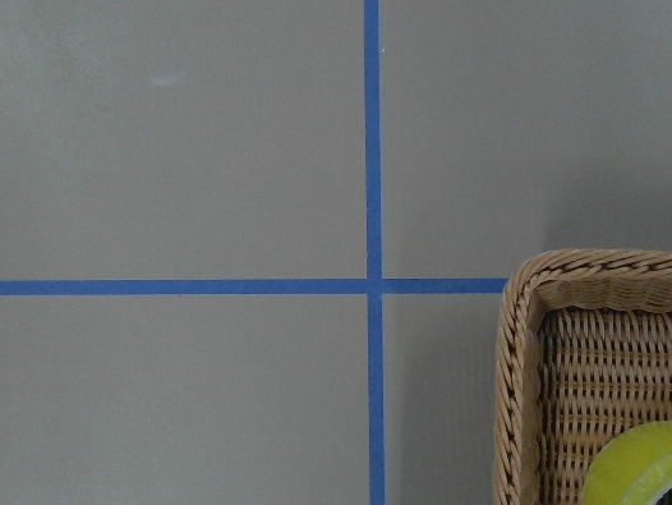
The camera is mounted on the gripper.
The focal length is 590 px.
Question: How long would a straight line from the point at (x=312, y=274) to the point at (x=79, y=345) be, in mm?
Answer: ~172 millimeters

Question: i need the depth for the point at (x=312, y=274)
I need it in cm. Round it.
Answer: ~41 centimeters

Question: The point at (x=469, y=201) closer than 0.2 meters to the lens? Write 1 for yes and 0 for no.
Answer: 0

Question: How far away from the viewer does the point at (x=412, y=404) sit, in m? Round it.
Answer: ~0.40 meters

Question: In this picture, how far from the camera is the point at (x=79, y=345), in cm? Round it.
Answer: ~42 centimeters

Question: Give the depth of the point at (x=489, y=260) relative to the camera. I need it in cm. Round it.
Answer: ~40 centimeters

